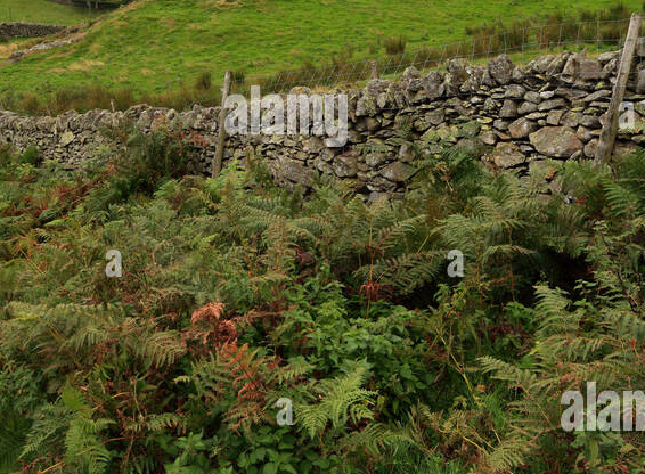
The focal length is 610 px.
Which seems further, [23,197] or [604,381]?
[23,197]

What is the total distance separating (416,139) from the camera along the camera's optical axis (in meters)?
9.60

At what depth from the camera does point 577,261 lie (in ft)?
21.1

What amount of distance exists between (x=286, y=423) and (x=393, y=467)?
0.89 m

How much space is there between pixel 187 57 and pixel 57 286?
1639 cm

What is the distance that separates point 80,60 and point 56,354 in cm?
2147

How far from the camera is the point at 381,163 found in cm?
1010

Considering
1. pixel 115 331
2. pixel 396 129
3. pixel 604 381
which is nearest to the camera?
pixel 604 381

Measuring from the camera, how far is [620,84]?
7.73 meters

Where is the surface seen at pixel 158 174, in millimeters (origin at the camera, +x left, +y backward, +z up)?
(3415, -12382, 1318)

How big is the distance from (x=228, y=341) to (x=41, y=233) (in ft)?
22.8

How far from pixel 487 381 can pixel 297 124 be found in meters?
6.99

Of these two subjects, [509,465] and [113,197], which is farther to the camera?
[113,197]

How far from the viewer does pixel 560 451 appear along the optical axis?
4049mm

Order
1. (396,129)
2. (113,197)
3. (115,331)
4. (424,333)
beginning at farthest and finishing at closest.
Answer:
(113,197), (396,129), (424,333), (115,331)

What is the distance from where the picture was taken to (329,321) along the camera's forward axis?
5.79 metres

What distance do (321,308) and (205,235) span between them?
2346 mm

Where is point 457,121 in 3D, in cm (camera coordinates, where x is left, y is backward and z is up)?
(-201, -922, 178)

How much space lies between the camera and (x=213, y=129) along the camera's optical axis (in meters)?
12.6

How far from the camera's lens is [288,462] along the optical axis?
4552mm

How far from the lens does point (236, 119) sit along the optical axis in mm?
12137

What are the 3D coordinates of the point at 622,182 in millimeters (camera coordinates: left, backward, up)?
(-3032, -6396, 584)

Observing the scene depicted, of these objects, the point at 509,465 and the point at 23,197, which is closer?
the point at 509,465
